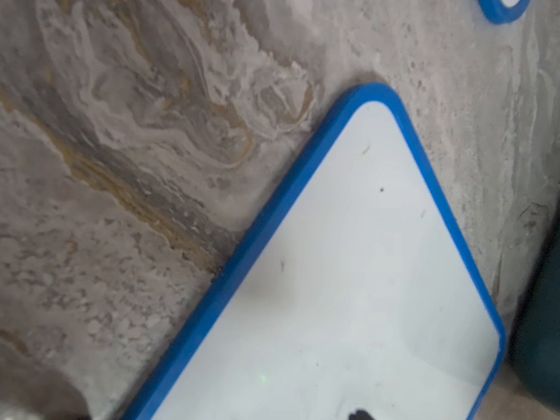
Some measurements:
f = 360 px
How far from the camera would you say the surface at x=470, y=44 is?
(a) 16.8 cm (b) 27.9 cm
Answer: a
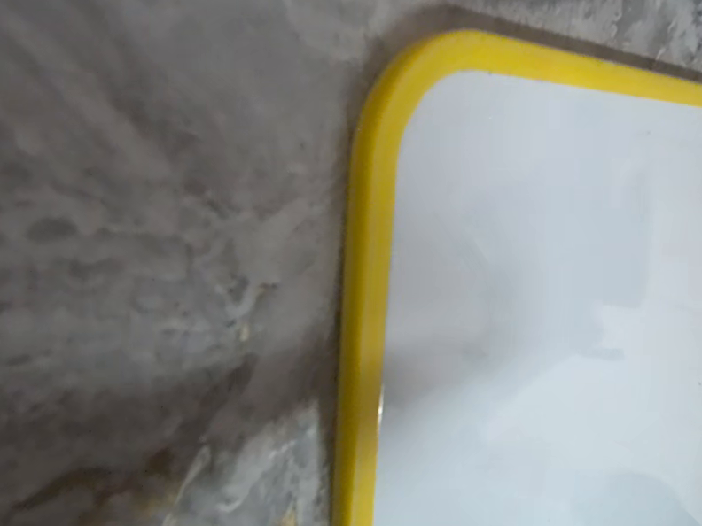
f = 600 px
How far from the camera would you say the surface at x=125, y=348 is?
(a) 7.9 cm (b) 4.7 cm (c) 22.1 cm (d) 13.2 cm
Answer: a
